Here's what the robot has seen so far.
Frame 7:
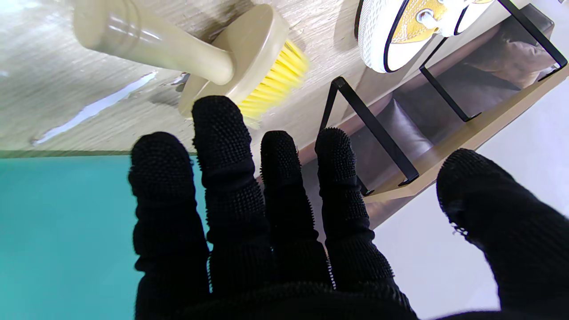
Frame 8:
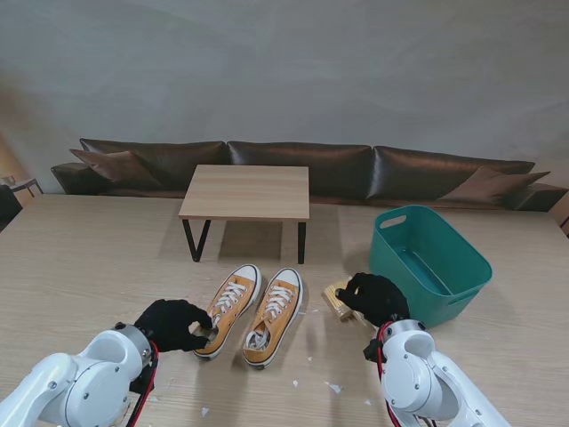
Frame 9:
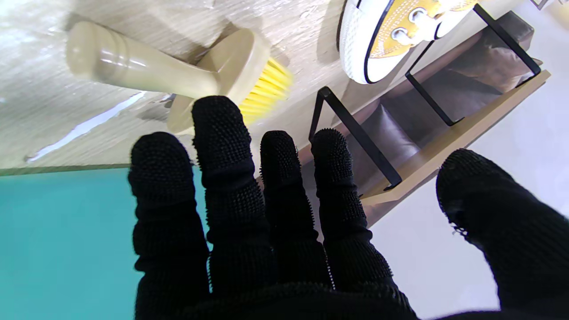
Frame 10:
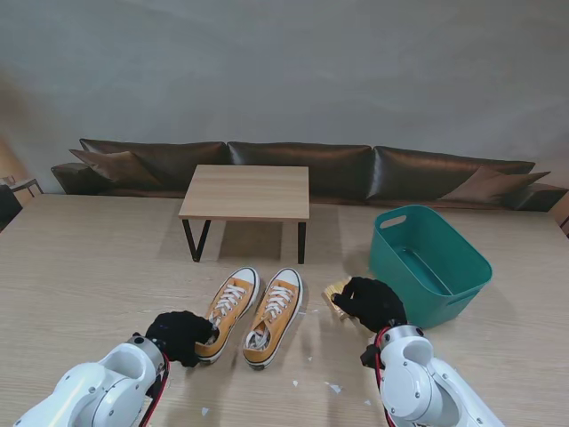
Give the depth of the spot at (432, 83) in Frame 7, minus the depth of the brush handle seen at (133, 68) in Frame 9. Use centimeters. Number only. 41.7
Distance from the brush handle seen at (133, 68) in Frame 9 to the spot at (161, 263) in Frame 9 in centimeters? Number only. 7.8
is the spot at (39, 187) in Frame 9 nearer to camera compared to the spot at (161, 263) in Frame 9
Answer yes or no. No
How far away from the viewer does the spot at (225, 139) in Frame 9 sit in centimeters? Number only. 6.7
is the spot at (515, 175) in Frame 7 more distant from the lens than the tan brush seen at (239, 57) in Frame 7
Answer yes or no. Yes
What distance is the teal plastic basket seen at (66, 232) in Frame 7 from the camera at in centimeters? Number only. 12.2
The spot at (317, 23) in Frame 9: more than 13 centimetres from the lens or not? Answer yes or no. Yes
